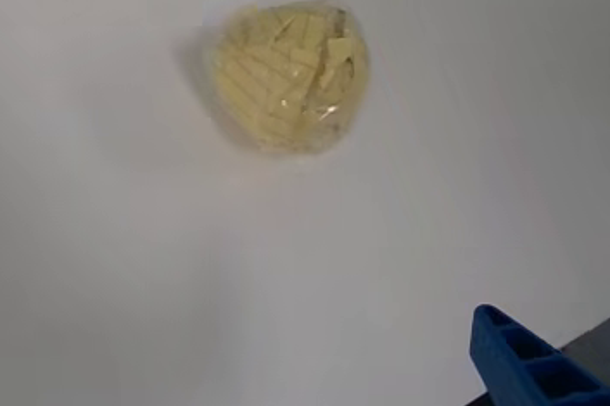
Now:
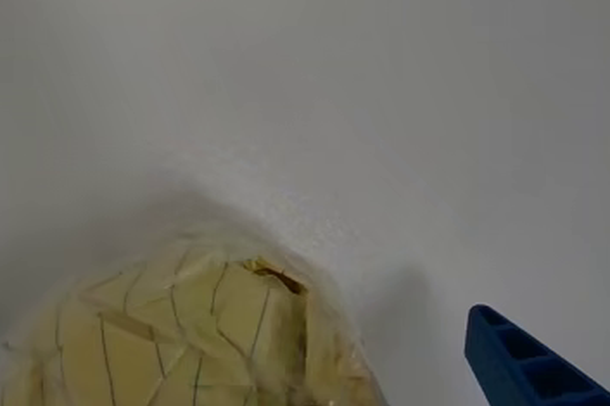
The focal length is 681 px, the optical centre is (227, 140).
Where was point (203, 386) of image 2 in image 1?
[310, 19]
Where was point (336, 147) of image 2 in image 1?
[358, 20]
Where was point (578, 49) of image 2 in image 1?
[477, 6]
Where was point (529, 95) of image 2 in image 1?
[451, 20]
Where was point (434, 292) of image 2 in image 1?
[393, 91]
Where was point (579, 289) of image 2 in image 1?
[461, 108]
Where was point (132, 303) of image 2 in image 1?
[283, 6]
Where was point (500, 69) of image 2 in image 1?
[439, 6]
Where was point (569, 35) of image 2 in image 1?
[474, 0]
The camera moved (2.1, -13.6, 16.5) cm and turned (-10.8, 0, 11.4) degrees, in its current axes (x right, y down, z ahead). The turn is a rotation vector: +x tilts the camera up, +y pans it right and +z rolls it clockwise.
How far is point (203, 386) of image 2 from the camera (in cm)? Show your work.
Match in image 1: (310, 19)
Lens distortion: small
Without the rotation = (310, 19) rotated by (10.8, 0, -11.4) degrees = (274, -134)
Shift in y = -134 - 386 = -520 px
Pixels from centre = -134 - 140 = -274 px
Depth = (focal length * move down - pixels from centre * move ahead) / shift = (681 * (-13.6) - (-274) * 16.5) / (-520) = (-9261.6 - (-4521)) / (-520) = -4740.6 / (-520) = 9.1 cm
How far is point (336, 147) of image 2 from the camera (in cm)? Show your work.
Match in image 1: (358, 20)
Lens distortion: small
Without the rotation = (358, 20) rotated by (10.8, 0, -11.4) degrees = (324, -143)
Shift in y = -143 - 147 = -290 px
Pixels from centre = -143 - 140 = -283 px
Depth = (focal length * move down - pixels from centre * move ahead) / shift = (681 * (-13.6) - (-283) * 16.5) / (-290) = (-9261.6 - (-4669.5)) / (-290) = -4592.1 / (-290) = 15.8 cm
